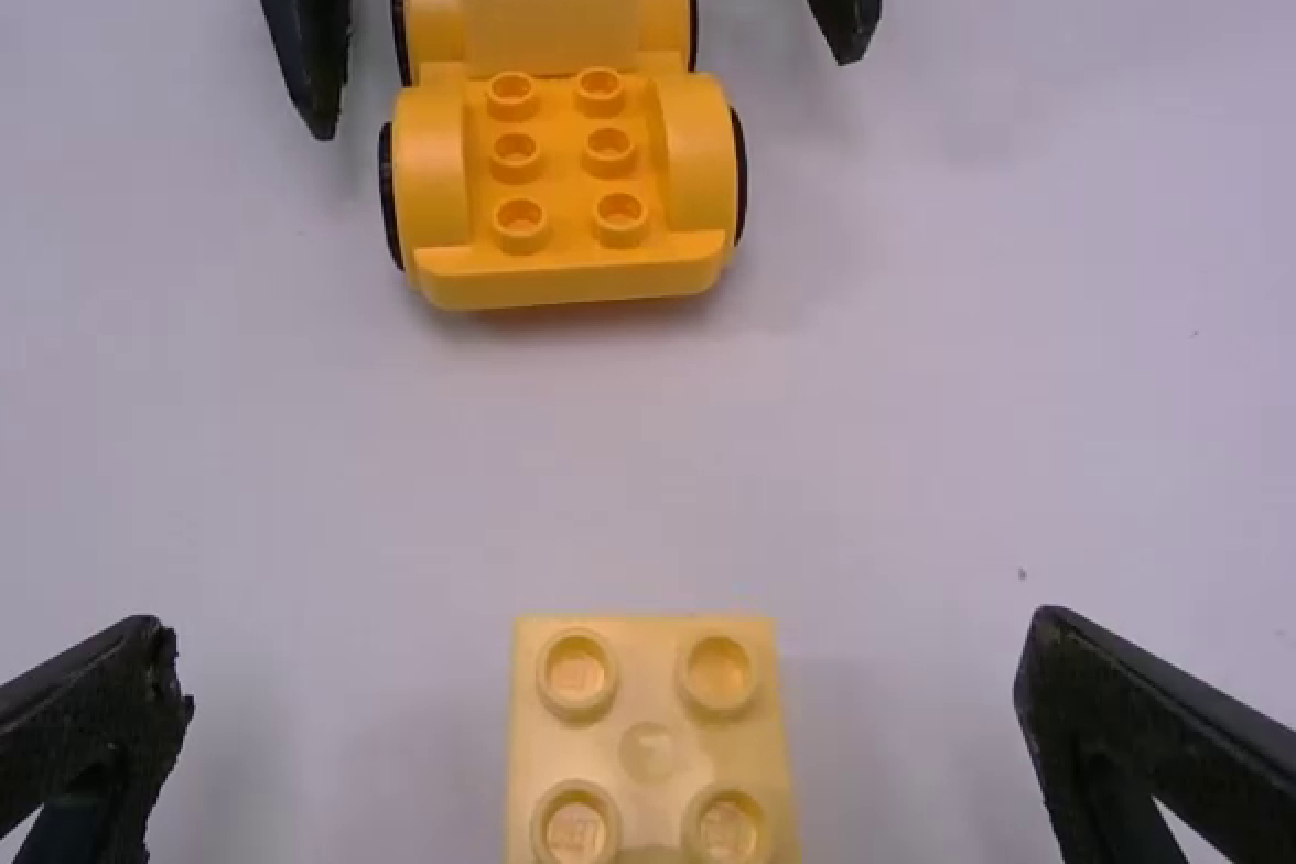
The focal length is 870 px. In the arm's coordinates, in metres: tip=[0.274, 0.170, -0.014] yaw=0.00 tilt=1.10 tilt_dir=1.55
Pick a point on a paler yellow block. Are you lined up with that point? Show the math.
Paler yellow block: pixel (646, 737)
Spot straight below the gripper: (598, 675)
Error right in the image ≈ 0.005 m
Error up in the image ≈ -0.007 m
Image right, in the arm's axes = (cos(yaw), sin(yaw)) = (cos(0.00), sin(0.00)) = (1.000, 0.000)
Image up, in the arm's axes = (-sin(yaw), cos(yaw)) = (0.000, 1.000)
Move = error right × image right + error up × image up = 0.005 × (1.000, 0.000) + (-0.007) × (0.000, 1.000) = (0.005, -0.007) m
New position = tip + move = (0.274, 0.170) + (0.005, -0.007) = (0.279, 0.163) m
Length of the move = √(0.005² + (-0.007)²) = 0.009 m
Lined up (within 0.02 m)? 0.009 < 0.02, so yes
